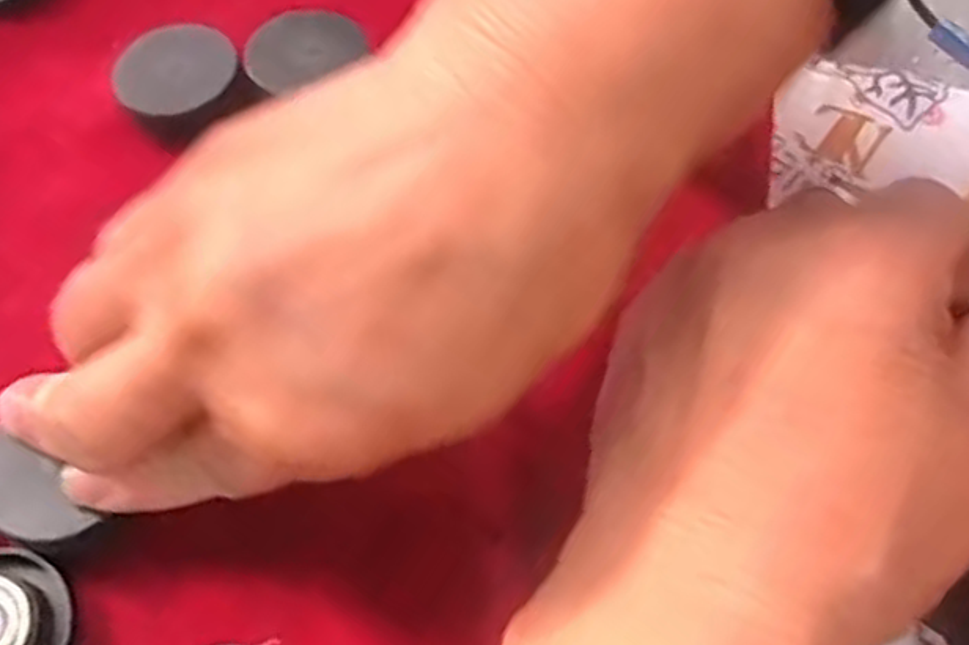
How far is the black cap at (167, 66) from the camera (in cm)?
27.0
